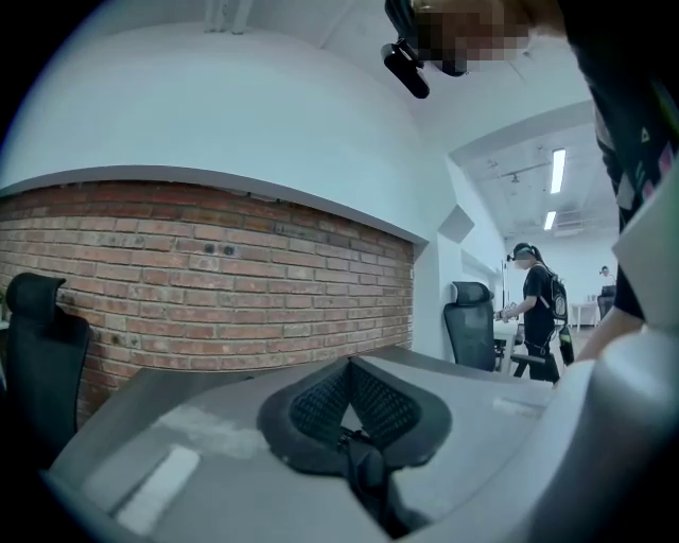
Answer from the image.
Which is closer: the point at (281, 142), the point at (398, 159)?
Pretty sure it's the point at (281, 142).
Depth of the point at (350, 171) from the viewer?
The depth is 618 mm.
What's the camera-distance offset of the point at (482, 267) beyond the point at (448, 202)?
Close to 928 mm.
Estimate how far from the lens the point at (319, 161) is.
Looks like 542 mm.
i need the depth for the point at (293, 320)
Roughly 602 mm from the viewpoint.
What is the distance between the point at (398, 159) and the point at (281, 142), measured point to point?
About 700 mm apart.
